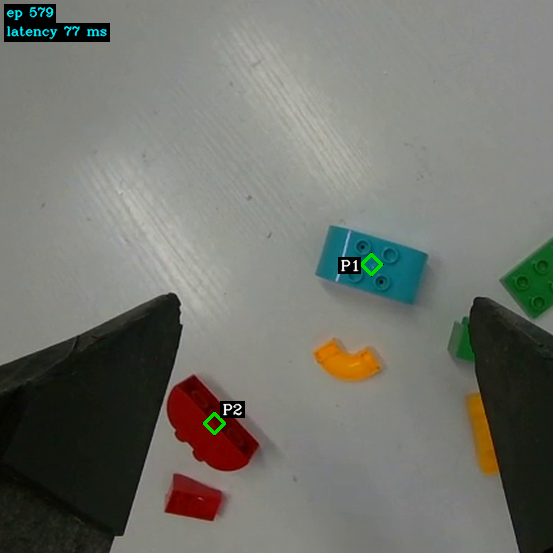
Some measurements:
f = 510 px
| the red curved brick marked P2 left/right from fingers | Left 0.070 m |
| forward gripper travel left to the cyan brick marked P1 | 0.096 m |
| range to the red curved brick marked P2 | 0.299 m |
